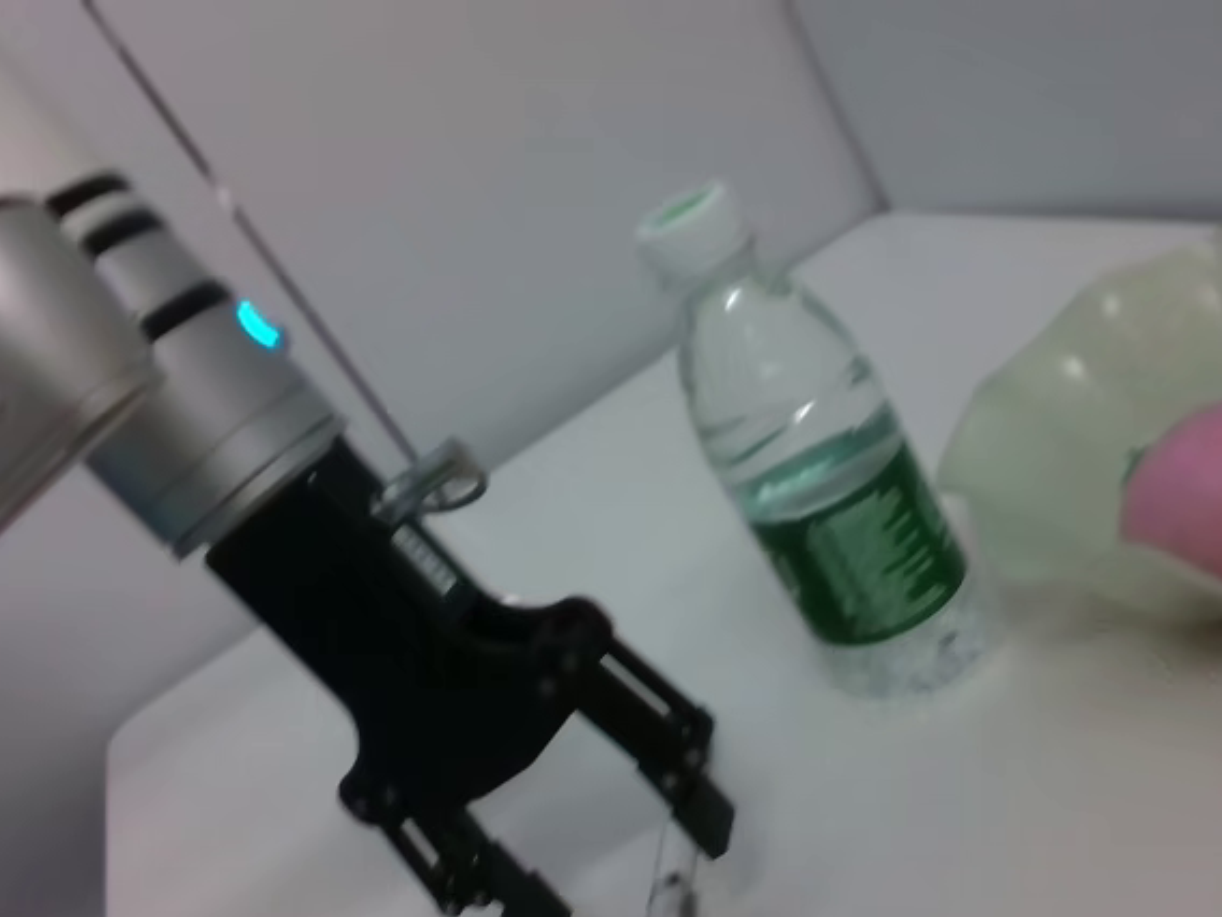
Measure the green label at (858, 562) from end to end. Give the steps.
True span ≈ 5.3 cm
Edge pixels: (794, 595), (943, 519)
Span in the image = √((943 − 794)² + (595 − 519)²) = 167 px
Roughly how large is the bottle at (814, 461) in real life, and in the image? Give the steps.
True span ≈ 17.7 cm
Edge pixels: (682, 198), (928, 689)
Span in the image = √((928 − 682)² + (689 − 198)²) = 549 px
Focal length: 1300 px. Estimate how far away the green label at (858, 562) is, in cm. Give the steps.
Distance = focal length × true span ÷ span in the image = 1300 × 5.3 ÷ 167 = 41.3 cm
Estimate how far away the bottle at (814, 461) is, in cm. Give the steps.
Distance = focal length × true span ÷ span in the image = 1300 × 17.7 ÷ 549 = 41.9 cm
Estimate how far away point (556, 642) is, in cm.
35.6
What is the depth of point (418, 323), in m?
0.817
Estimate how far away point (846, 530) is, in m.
0.398
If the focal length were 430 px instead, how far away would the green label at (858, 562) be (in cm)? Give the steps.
Distance = focal length × true span ÷ span in the image = 430 × 5.3 ÷ 167 = 13.6 cm
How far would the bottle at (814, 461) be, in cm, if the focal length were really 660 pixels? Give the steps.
Distance = focal length × true span ÷ span in the image = 660 × 17.7 ÷ 549 = 21.3 cm
